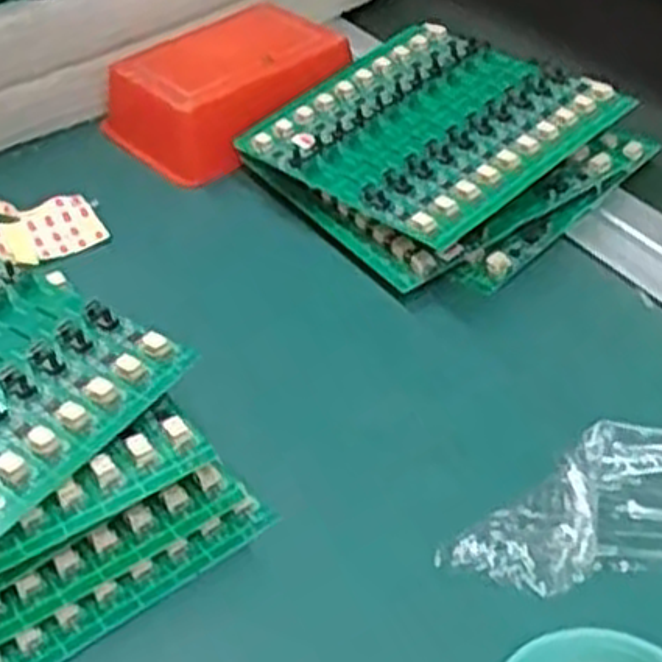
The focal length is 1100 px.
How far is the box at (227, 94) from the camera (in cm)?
60.0
